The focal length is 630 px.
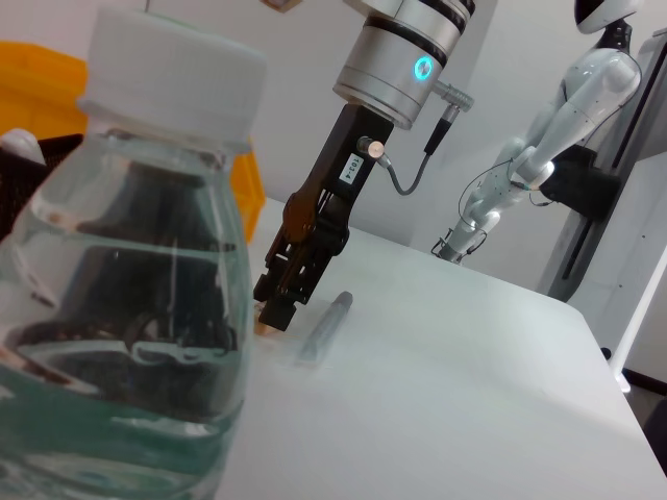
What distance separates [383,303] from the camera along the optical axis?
550mm

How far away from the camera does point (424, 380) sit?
430 mm

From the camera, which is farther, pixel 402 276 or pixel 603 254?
pixel 603 254

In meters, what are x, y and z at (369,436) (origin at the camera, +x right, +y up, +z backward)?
(0.023, -0.100, -0.344)

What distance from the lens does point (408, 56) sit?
35.2 centimetres

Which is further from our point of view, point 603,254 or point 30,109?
point 603,254

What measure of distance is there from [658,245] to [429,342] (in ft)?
5.392

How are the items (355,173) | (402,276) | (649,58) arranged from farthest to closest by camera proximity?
(649,58) → (402,276) → (355,173)

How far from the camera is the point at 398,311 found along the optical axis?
54.1 centimetres

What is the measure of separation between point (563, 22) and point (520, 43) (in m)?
0.157

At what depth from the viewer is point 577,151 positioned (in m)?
1.897

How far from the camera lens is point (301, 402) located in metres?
0.356

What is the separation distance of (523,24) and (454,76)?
5.853 feet

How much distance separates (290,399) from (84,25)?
49.8cm

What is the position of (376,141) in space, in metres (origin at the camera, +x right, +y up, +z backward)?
(0.029, 0.064, -0.366)

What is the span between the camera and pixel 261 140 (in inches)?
31.63

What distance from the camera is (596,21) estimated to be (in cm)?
186.2
